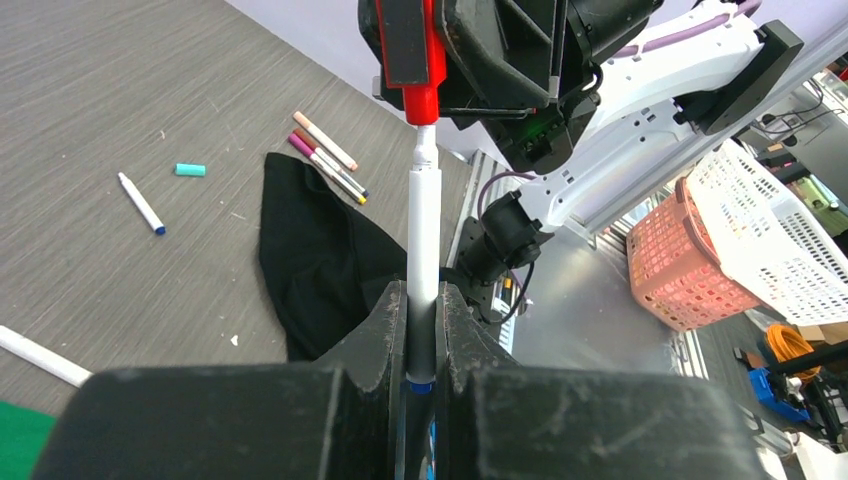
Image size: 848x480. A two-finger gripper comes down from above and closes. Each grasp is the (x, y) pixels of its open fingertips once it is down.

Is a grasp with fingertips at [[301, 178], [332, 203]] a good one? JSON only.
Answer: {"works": false, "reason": "too_narrow"}

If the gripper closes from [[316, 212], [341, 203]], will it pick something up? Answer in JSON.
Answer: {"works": true}

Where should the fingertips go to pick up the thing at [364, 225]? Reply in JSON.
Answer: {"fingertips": [[298, 194], [334, 187]]}

